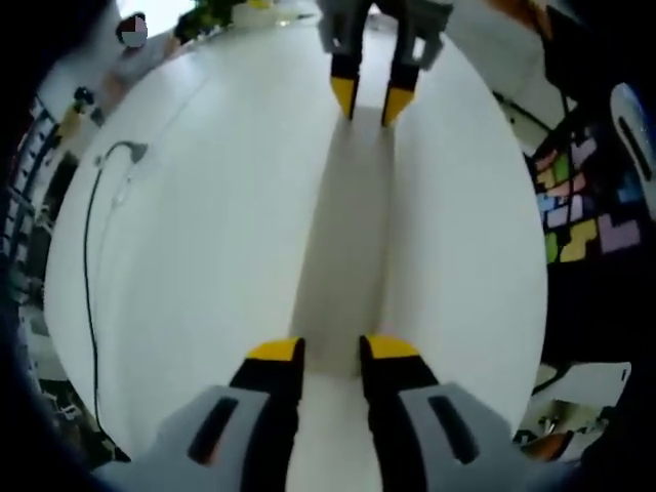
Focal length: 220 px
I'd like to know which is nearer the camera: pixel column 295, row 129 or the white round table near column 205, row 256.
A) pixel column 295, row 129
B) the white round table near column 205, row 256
B
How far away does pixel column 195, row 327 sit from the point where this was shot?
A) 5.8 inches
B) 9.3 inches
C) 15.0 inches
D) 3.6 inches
A
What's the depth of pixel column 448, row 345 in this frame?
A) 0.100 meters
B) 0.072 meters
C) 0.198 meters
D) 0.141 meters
D
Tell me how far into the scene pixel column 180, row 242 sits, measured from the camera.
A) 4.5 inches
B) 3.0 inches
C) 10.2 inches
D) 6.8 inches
D
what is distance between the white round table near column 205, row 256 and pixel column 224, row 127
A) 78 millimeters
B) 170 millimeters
B
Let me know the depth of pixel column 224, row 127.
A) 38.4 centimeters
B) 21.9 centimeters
B
